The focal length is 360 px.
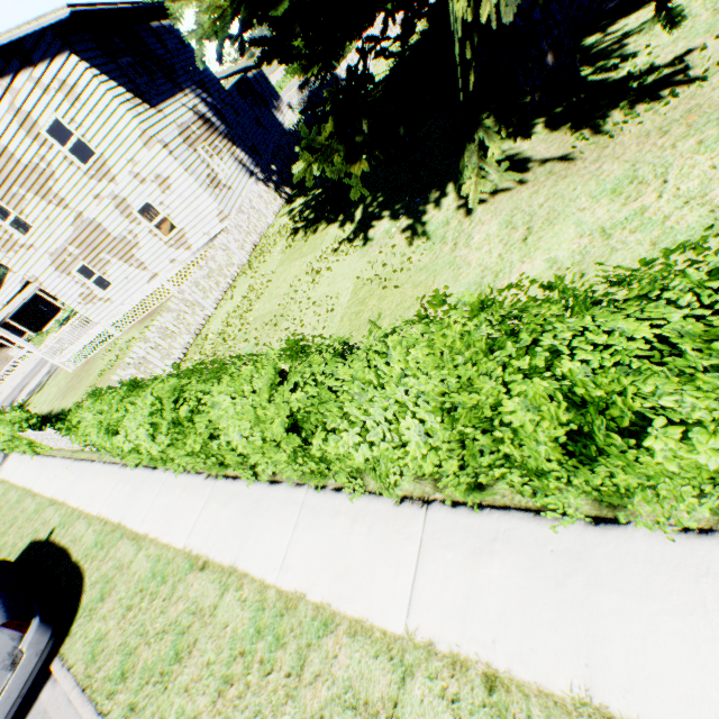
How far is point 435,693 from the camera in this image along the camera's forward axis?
9.03 ft

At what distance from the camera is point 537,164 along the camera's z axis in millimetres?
6301

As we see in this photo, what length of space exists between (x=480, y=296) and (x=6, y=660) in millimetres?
8185

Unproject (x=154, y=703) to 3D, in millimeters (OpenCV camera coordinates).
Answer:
(-2379, 3996, 4172)

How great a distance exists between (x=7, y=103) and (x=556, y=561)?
19.5m

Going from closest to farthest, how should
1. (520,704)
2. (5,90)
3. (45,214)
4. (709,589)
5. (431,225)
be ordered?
(709,589) → (520,704) → (431,225) → (5,90) → (45,214)

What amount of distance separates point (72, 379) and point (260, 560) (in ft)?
71.1

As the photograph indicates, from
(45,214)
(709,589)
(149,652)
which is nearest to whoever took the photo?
(709,589)

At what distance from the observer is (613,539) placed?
106 inches

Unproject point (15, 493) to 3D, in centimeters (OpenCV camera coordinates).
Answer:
(-1226, 478, 1280)

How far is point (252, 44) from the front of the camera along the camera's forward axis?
6.94 m

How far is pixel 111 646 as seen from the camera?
5168 mm

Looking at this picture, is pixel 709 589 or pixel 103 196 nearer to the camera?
pixel 709 589

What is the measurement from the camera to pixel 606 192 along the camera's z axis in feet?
16.3

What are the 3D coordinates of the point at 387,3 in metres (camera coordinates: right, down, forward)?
(0.54, -6.95, 7.03)

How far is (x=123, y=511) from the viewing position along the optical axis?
738 cm

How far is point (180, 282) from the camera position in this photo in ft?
57.3

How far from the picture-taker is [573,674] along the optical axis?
2400 millimetres

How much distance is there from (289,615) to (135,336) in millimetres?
17123

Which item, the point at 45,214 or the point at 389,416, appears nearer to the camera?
the point at 389,416

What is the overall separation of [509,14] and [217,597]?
8.05 m

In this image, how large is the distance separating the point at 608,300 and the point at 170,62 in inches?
854

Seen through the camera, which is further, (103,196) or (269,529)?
(103,196)
